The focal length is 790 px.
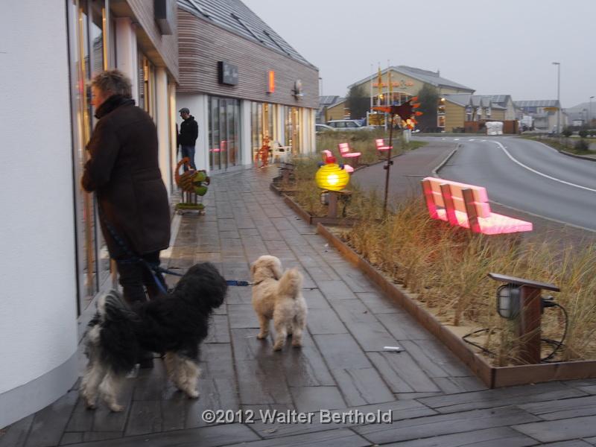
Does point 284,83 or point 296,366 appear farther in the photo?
point 284,83

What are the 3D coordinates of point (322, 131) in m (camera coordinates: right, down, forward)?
(1.93, -7.32, 62.72)

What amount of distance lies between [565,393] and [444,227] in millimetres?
5086

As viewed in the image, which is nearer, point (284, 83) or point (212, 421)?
point (212, 421)

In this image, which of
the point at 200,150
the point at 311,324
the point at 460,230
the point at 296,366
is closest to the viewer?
the point at 296,366

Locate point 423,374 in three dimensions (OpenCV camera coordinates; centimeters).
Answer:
(88, 106, 551)

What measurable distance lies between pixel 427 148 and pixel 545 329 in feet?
150

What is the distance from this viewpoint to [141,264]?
5445 millimetres

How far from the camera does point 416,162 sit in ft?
118

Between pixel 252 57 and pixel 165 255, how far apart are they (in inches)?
931

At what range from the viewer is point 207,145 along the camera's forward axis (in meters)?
26.3

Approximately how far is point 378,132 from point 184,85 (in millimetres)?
26328

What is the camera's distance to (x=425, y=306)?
719 cm

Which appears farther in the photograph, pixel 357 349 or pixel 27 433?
pixel 357 349

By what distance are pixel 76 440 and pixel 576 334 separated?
360 cm

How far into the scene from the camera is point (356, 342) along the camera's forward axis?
6344 millimetres

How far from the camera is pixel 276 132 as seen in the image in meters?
38.2

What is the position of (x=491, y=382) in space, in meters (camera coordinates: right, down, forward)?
(1.28, 1.05, 5.22)

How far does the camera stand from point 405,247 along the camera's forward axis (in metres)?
8.95

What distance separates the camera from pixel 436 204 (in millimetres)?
11453

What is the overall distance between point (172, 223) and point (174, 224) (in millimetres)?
157

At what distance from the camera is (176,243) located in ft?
37.8

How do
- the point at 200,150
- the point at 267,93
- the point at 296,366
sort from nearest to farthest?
the point at 296,366
the point at 200,150
the point at 267,93
